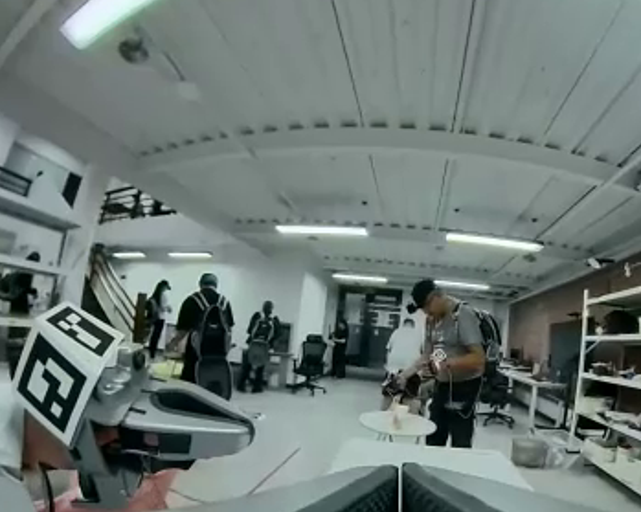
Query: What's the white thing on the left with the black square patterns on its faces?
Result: A fiducial marker cube
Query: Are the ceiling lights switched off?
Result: No, the ceiling lights are on.
Query: Tell me how far into the scene the spot at column 392, row 422 sits, measured from the camera. In centimetres, please.
Result: 152 cm.
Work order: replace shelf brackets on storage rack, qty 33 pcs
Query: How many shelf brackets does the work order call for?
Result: 33 pcs
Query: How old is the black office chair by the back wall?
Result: I can't tell the chair's age from a photo.
